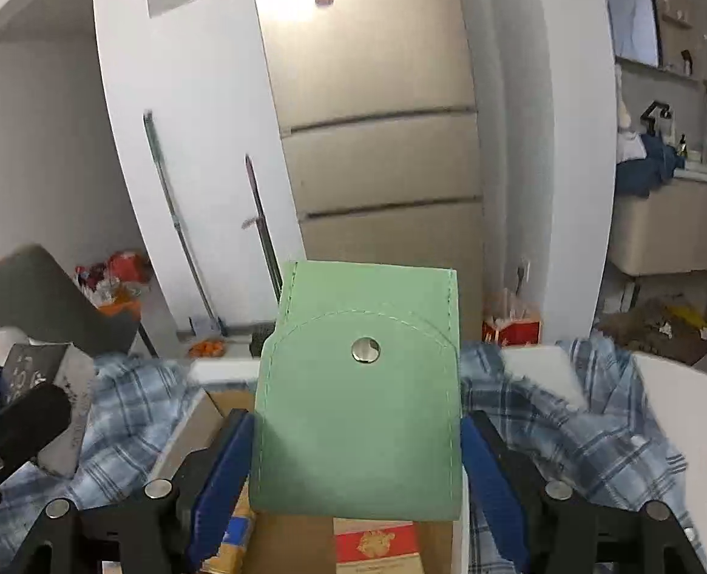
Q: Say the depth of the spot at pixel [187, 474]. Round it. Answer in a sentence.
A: Measured from the camera, the spot at pixel [187, 474] is 3in away.
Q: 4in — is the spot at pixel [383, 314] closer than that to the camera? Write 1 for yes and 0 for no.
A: 0
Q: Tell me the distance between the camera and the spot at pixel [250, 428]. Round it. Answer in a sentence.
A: The range from the camera to the spot at pixel [250, 428] is 4in.
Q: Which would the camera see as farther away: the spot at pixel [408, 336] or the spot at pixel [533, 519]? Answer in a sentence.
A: When the spot at pixel [408, 336] and the spot at pixel [533, 519] are compared by camera distance, the farther is the spot at pixel [408, 336].
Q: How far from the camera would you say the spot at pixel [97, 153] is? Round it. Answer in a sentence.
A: Measured from the camera, the spot at pixel [97, 153] is 103in away.
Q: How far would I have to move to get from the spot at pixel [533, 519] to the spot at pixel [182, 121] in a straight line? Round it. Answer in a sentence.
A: The segment joining the spot at pixel [533, 519] and the spot at pixel [182, 121] has a length of 68in.
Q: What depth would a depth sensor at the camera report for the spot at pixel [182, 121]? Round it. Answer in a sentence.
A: Seen from the camera, the spot at pixel [182, 121] lies at a depth of 55in.
